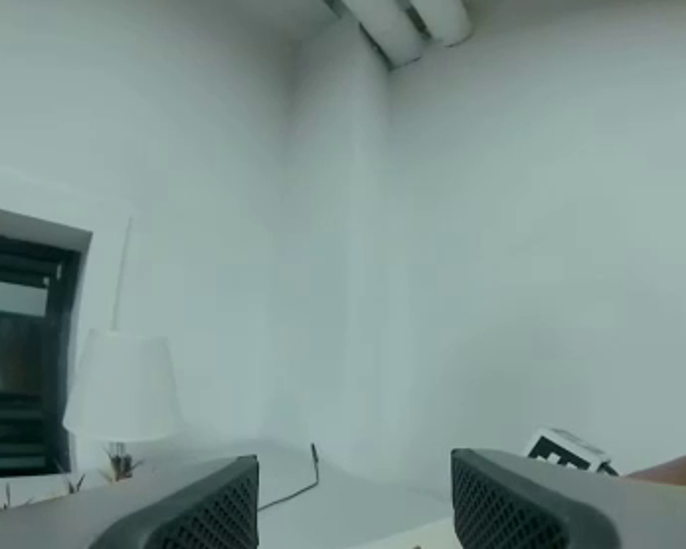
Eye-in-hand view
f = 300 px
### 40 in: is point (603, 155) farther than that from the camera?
Nope

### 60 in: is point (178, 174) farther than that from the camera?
Nope

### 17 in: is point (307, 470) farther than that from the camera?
Yep

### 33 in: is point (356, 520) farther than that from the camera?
Nope

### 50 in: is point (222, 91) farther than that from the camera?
Nope

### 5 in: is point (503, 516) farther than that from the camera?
Nope

